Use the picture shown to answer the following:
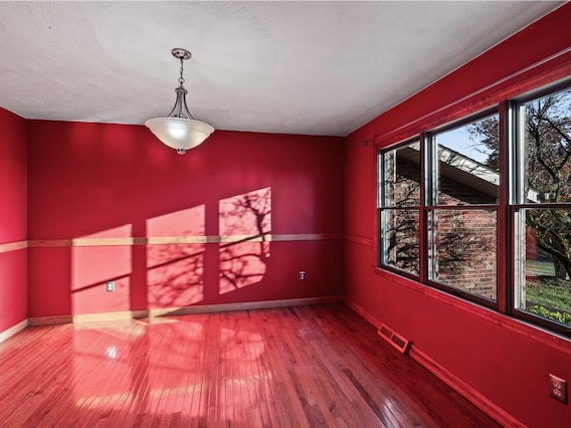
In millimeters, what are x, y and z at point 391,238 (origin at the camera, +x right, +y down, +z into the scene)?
(1256, 291, 3586)

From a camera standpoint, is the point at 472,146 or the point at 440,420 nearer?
the point at 440,420

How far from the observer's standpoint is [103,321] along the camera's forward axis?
385 centimetres

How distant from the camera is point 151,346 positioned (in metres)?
3.14

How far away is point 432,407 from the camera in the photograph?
7.01 ft

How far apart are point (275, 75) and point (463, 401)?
2909 millimetres

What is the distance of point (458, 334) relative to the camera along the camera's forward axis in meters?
2.39

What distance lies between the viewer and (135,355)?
2946mm

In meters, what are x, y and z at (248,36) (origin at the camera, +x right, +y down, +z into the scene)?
(-0.24, -1.16, 1.98)

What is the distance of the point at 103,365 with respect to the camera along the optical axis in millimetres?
2752

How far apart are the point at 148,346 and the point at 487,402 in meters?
3.01

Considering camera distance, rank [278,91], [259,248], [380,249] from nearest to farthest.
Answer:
[278,91]
[380,249]
[259,248]

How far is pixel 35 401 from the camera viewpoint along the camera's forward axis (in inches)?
87.8

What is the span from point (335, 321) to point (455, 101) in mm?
2747

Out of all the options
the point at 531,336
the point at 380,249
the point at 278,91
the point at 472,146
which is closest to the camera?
the point at 531,336

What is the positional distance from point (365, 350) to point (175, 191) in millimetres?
3028

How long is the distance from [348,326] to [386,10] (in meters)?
3.17

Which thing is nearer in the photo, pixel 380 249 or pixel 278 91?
pixel 278 91

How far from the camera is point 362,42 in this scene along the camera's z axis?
206 centimetres

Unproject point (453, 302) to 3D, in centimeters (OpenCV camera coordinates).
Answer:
(135, 71, 243)

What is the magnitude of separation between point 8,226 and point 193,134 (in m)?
2.83

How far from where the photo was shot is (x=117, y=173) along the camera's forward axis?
12.9ft

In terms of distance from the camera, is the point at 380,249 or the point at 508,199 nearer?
the point at 508,199
